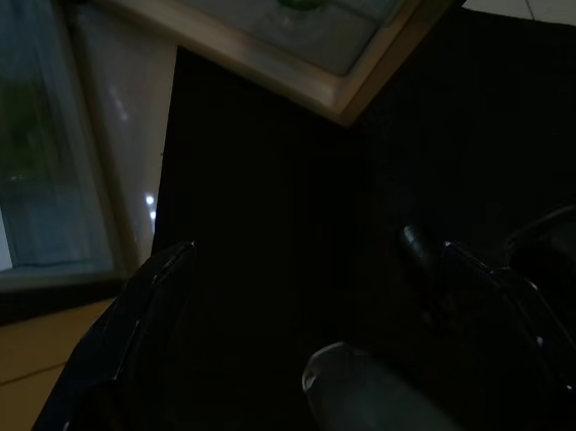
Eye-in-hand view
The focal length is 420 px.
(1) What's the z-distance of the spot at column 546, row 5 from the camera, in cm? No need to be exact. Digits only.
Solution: 88
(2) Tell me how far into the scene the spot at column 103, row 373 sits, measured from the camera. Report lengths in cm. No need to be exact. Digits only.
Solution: 7
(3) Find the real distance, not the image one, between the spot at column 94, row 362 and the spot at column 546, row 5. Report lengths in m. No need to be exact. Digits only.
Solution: 1.11
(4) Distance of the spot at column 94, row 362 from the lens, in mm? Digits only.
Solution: 68
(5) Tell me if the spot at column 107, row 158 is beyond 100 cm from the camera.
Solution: nope
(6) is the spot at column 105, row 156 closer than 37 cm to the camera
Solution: nope
